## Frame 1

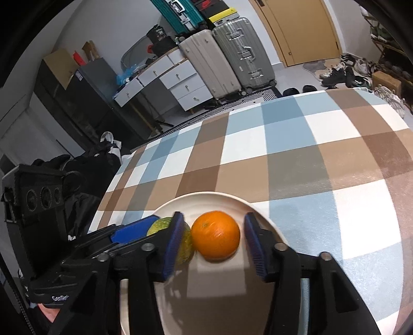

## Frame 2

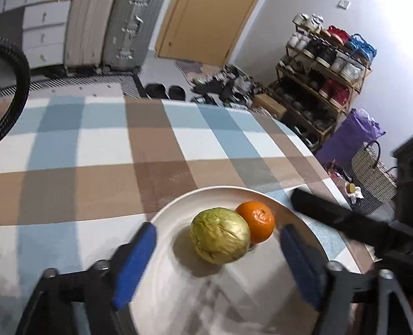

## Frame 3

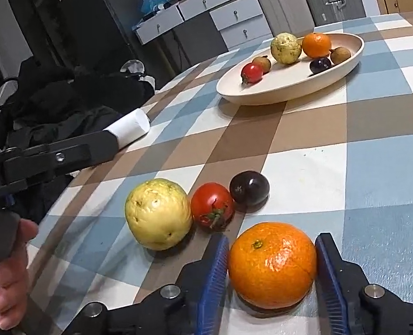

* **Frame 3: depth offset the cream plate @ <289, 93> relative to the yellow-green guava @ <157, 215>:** 0.093 m.
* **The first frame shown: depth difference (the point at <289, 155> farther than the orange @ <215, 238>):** 0.071 m.
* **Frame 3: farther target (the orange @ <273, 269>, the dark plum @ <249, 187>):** The dark plum.
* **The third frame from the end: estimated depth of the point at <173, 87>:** 1.514 m.
